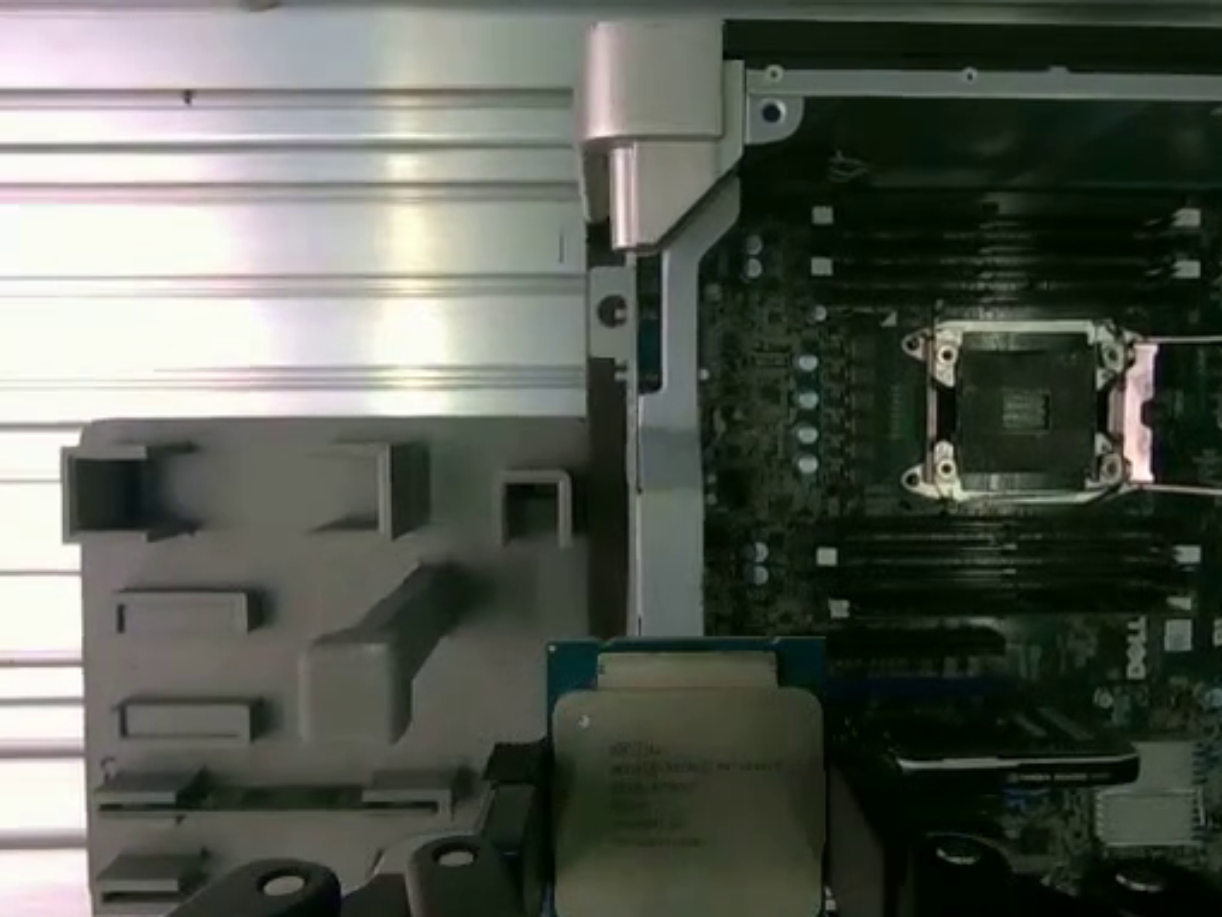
1. I want to know how far the cpu socket at (1021, 392) is from the camera.
a. 39.2 centimeters
b. 78.6 centimeters
c. 9.8 centimeters
d. 19.6 centimeters
a.
2. Not the length, the width: how wide is the cpu socket at (1021, 392)?
a. 14.8 centimeters
b. 8.0 centimeters
c. 4.3 centimeters
b.
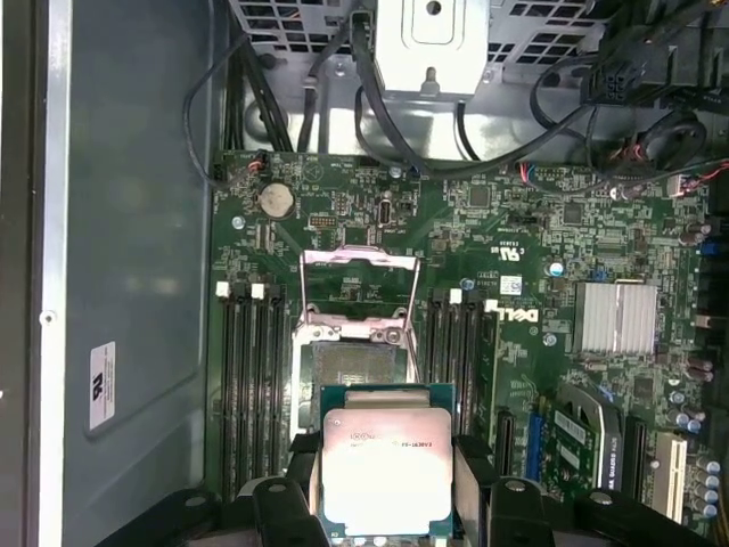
3. I want to know how far the silver heatsink at (616, 313) is from the camera.
a. 13.6 centimeters
b. 6.7 centimeters
c. 27.3 centimeters
c.
4. Not the length, the width: how wide is the silver heatsink at (616, 313)?
a. 2.8 centimeters
b. 1.6 centimeters
c. 4.7 centimeters
d. 8.0 centimeters
c.
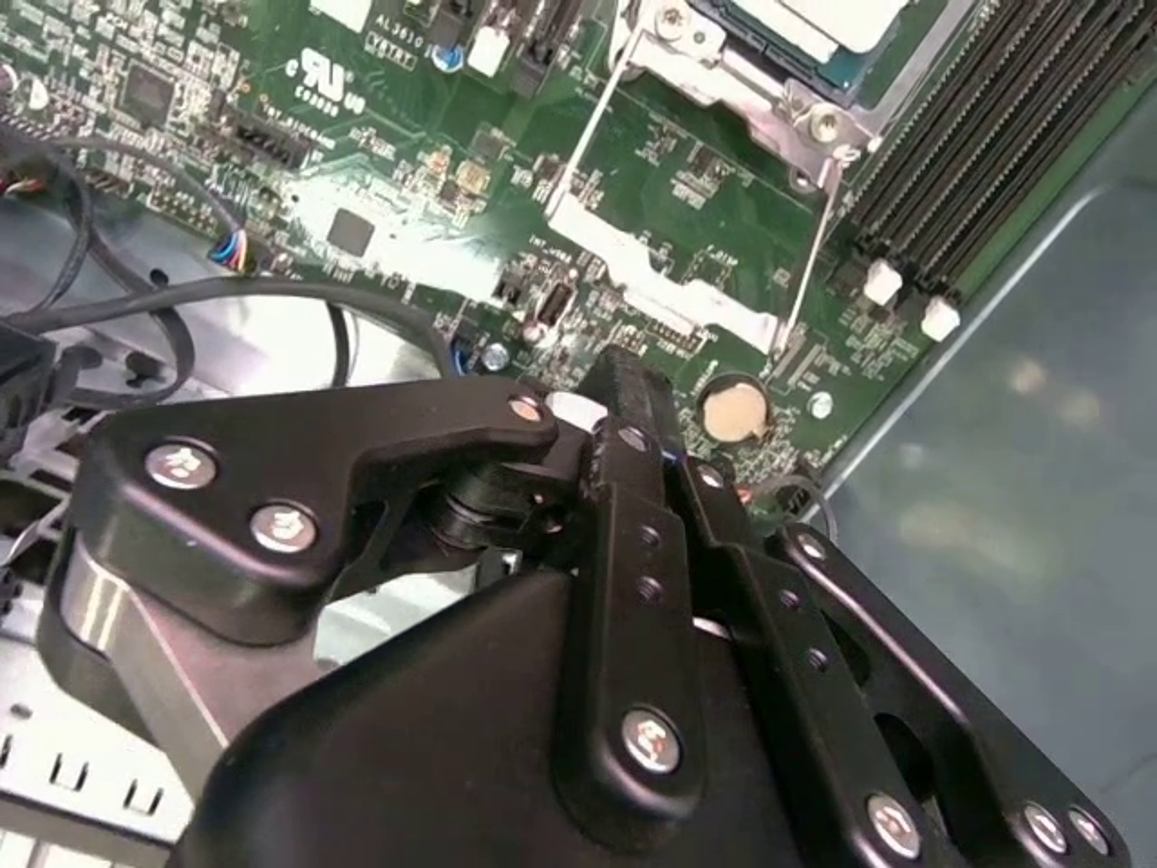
5. I want to know how far the chip at (147, 98) is from the camera.
a. 18.5 centimeters
b. 9.3 centimeters
a.
6. Not the length, the width: how wide is the chip at (147, 98)?
1.2 centimeters
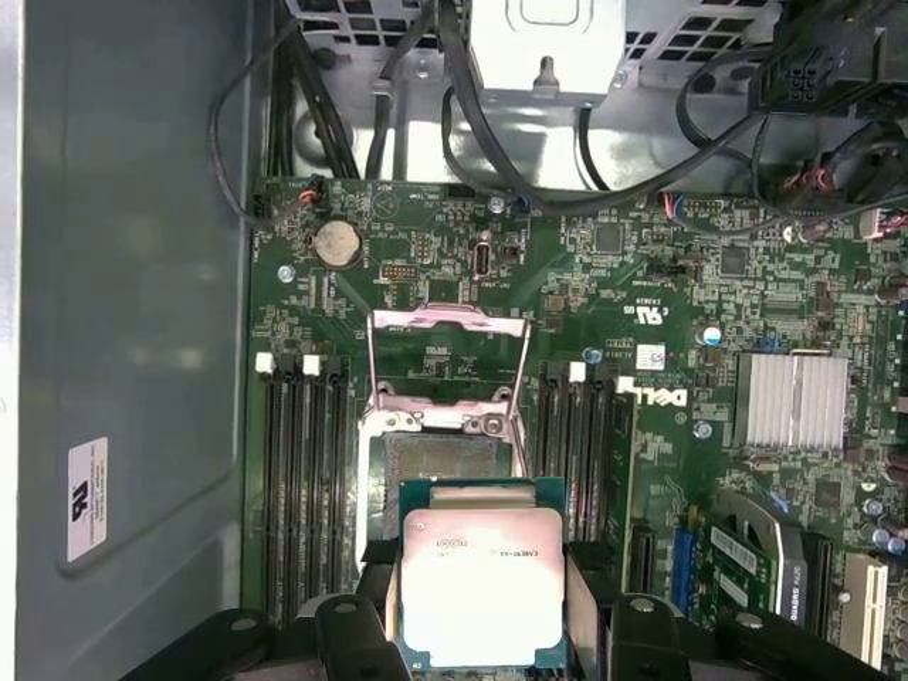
7. I want to know how far the silver heatsink at (792, 396) is from the camera.
a. 25.4 centimeters
b. 75.6 centimeters
c. 14.7 centimeters
d. 43.8 centimeters
a.
